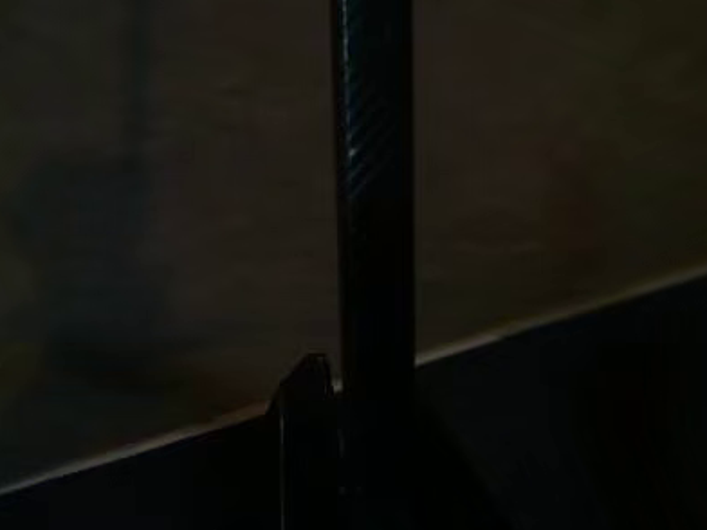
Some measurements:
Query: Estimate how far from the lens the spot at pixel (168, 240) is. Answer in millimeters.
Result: Approximately 414 mm
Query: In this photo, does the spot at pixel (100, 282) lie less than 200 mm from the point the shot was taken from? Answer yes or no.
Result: No
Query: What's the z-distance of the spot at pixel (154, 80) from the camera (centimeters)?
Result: Approximately 30.8 cm
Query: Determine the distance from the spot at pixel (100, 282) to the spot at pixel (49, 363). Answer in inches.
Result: Approximately 4.0 in
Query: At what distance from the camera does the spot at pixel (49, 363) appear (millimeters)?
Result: Approximately 486 mm
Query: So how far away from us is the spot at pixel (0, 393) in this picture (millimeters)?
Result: Approximately 502 mm
